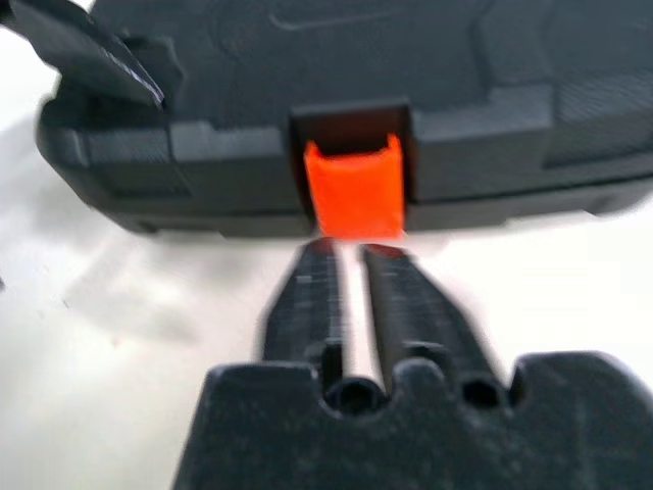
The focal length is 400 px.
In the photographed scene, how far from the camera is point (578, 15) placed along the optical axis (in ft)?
0.422

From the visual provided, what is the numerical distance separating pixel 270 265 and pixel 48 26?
10.9 cm

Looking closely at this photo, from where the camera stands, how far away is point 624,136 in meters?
0.123

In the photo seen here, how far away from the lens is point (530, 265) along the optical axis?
0.477ft

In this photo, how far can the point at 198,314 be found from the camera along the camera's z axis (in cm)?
15.7

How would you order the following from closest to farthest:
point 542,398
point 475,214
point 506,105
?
point 542,398 → point 506,105 → point 475,214

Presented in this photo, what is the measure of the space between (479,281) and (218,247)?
4.11 inches

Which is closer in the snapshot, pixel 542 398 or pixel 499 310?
pixel 542 398

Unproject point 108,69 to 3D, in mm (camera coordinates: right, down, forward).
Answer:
(-72, -58, 134)

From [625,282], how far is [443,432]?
12.1 centimetres

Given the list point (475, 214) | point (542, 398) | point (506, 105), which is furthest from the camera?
point (475, 214)

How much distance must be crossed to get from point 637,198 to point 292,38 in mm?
136

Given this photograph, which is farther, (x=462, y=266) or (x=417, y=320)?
(x=462, y=266)

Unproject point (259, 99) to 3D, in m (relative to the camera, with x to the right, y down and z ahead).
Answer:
(-0.021, -0.047, 0.133)

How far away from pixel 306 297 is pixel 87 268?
0.459 ft

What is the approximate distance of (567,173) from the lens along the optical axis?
0.133m

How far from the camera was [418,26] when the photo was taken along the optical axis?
13.7 cm

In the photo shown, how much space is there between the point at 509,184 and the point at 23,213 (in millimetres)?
220

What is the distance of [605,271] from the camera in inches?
5.50

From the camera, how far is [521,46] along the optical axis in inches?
4.96

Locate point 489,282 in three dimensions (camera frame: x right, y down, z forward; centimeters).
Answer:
(6.0, 1.4, 14.5)

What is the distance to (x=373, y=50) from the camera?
13.5 centimetres

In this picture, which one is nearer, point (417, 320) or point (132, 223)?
point (417, 320)
